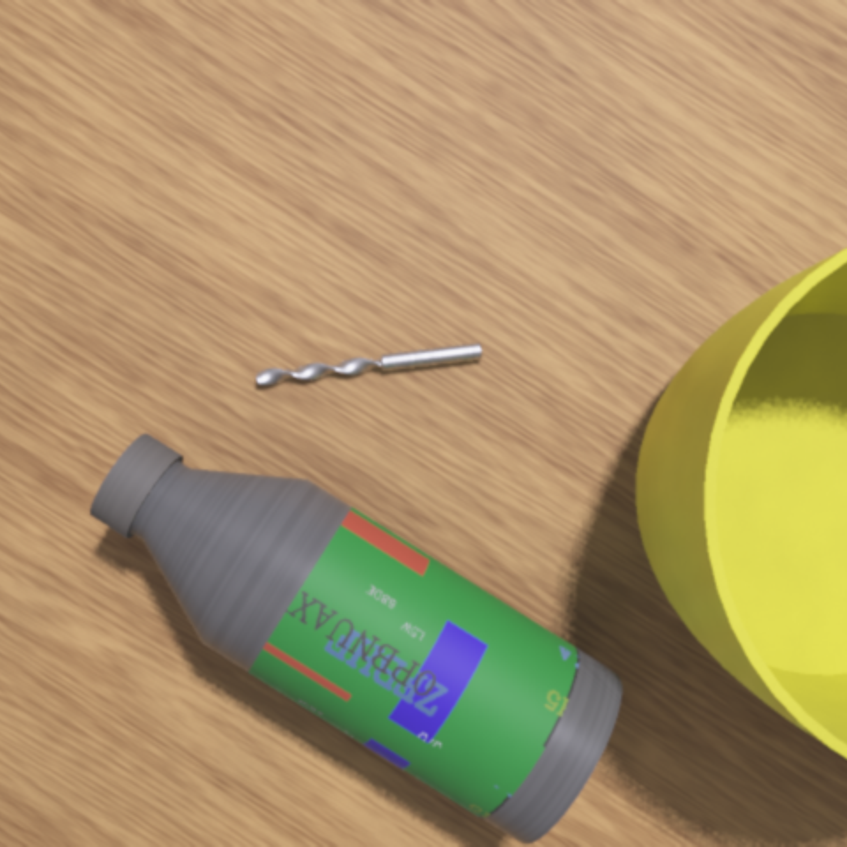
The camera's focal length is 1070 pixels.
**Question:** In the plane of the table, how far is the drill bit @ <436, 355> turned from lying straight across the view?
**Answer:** ~7°

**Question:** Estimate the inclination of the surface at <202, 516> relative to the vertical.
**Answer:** ~60°

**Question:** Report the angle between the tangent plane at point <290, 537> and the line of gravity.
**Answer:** ~61°

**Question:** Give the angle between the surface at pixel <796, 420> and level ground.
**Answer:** ~0°

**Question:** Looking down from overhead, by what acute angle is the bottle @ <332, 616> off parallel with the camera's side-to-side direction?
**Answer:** ~32°

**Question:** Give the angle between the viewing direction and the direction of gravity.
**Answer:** ~3°

